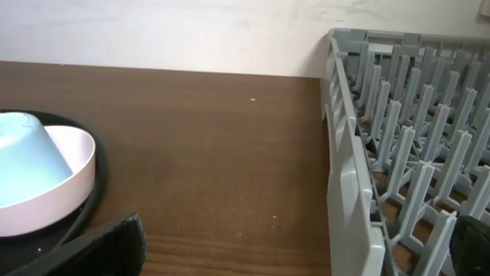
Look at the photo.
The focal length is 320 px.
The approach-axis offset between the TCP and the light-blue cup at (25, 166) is 5.8 inches.
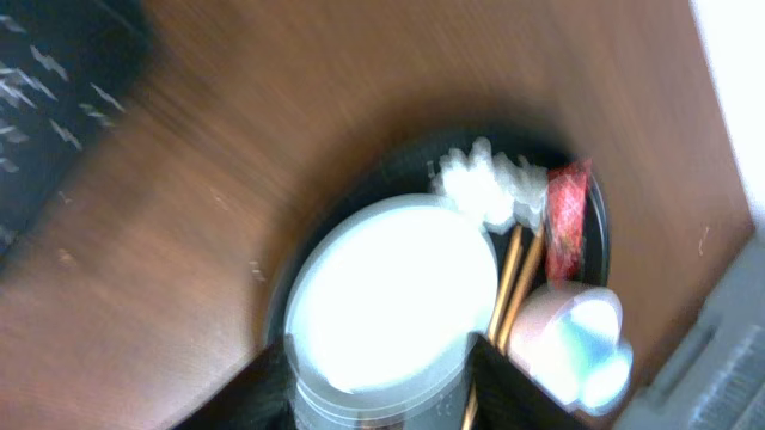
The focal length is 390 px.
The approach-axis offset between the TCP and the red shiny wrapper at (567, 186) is 9.5 inches.
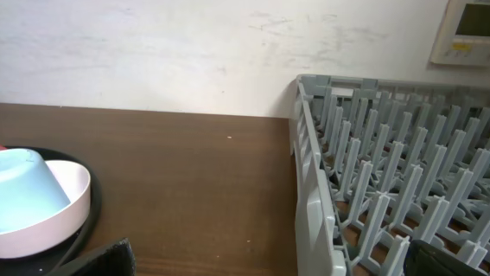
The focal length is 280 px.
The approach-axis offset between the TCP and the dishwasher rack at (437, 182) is 11.0 inches.
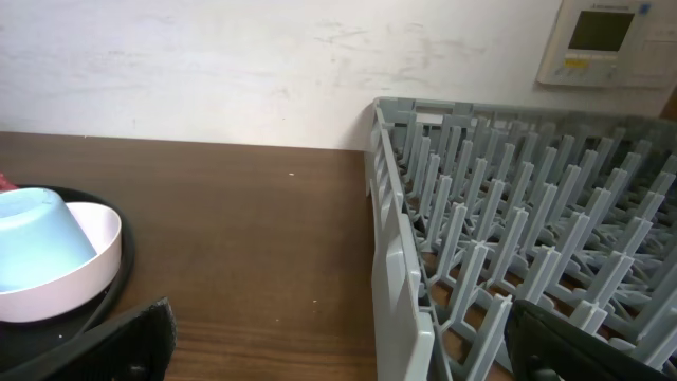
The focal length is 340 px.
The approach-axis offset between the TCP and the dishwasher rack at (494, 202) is 10.1 inches.
